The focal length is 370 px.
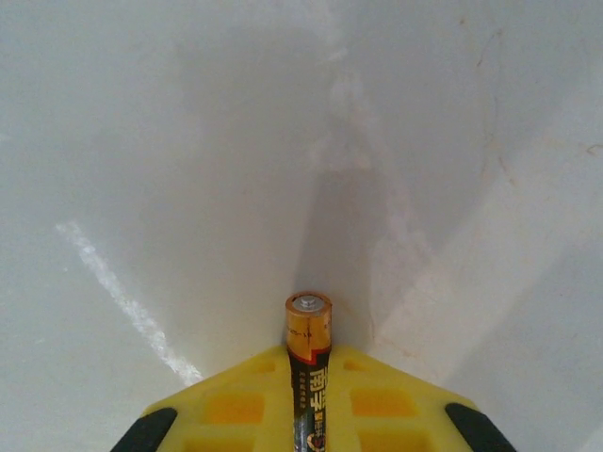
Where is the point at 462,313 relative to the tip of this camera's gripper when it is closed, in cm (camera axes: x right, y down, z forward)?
(3.9, -1.2, 0.1)

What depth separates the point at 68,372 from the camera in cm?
8.7

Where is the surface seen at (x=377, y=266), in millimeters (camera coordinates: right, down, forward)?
(18, 9, 87)

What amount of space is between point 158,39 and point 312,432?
0.089m

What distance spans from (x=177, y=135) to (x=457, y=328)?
0.082 m

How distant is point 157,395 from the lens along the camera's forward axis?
92 millimetres

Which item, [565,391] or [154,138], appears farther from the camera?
[565,391]

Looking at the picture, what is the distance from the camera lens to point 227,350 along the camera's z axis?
0.090 metres

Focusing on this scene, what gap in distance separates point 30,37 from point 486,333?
0.391 feet

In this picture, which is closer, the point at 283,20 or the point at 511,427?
the point at 283,20

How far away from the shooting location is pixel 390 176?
0.080m

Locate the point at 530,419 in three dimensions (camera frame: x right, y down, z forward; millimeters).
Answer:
(69, 59, 111)

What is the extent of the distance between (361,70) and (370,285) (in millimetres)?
48

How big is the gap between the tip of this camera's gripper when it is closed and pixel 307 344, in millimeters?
15

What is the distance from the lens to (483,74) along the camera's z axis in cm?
7.5

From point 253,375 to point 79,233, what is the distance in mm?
46

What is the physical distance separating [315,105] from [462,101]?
31 millimetres

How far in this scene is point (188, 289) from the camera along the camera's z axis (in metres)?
0.083

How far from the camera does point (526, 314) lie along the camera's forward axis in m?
0.097

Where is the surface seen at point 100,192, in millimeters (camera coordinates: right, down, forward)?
(-40, -7, 74)

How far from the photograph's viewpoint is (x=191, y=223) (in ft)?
0.256

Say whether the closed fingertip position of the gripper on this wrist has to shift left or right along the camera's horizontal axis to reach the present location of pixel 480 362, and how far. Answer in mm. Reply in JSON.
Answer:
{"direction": "right", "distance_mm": 48}

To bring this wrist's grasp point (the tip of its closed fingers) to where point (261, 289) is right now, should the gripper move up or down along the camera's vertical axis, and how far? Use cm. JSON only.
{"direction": "up", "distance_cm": 2.0}

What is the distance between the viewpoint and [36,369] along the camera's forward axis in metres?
0.085
